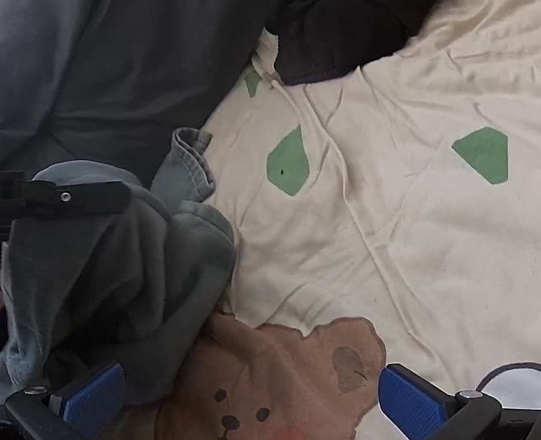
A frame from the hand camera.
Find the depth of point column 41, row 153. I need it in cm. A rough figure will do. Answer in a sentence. The camera sees point column 41, row 153 at a depth of 50 cm.
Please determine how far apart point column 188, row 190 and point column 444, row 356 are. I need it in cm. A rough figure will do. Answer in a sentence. The estimated distance from point column 444, row 356 to point column 188, row 190 is 37 cm.
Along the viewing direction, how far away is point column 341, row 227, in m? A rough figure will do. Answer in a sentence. The camera sees point column 341, row 227 at a depth of 0.30 m.
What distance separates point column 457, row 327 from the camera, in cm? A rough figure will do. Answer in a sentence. Point column 457, row 327 is at a depth of 21 cm.
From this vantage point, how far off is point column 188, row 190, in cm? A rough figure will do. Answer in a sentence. Along the camera's viewing axis, point column 188, row 190 is 50 cm out.
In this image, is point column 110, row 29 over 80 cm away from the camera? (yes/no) no
